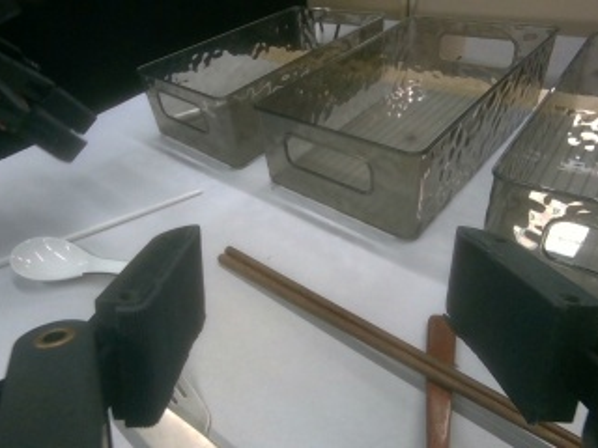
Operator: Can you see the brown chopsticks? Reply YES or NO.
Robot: YES
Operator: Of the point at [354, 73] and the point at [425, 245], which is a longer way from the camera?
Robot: the point at [354, 73]
